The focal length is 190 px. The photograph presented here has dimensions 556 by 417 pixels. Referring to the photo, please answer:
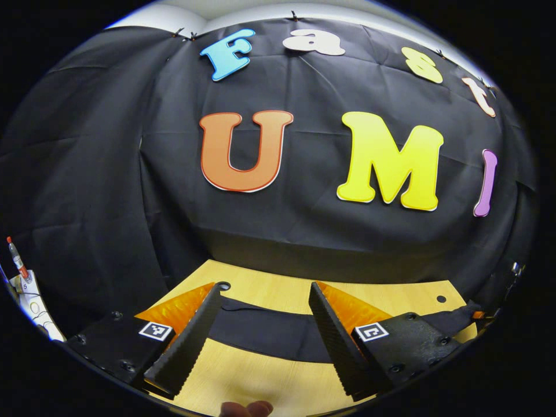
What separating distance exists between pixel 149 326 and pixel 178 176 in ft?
1.998

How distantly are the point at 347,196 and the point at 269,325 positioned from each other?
0.444 metres

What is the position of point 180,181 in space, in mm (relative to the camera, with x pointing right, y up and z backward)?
(-331, 107, -567)

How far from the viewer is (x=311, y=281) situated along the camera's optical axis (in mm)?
601

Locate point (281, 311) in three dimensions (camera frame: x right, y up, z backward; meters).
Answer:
(0.013, -0.324, -0.439)

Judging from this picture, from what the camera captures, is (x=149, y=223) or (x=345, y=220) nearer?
(x=345, y=220)

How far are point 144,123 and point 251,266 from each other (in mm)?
756

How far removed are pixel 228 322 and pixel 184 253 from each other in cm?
40.7

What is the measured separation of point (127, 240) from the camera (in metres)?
0.517

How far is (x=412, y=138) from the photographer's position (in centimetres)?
40.1

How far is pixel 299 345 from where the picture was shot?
0.319 metres

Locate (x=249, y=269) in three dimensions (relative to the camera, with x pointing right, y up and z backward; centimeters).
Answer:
(-10.3, -25.8, -64.8)

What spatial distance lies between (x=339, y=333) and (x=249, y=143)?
54.9 centimetres

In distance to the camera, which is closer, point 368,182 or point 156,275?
point 368,182

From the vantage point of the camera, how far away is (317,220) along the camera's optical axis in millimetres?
525

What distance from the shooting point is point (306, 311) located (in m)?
0.455

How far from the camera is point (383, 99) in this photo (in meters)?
0.398

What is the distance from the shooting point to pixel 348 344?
0.058m

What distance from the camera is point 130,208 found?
52.2cm

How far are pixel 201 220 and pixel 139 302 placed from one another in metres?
0.534

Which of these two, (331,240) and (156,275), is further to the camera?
(156,275)
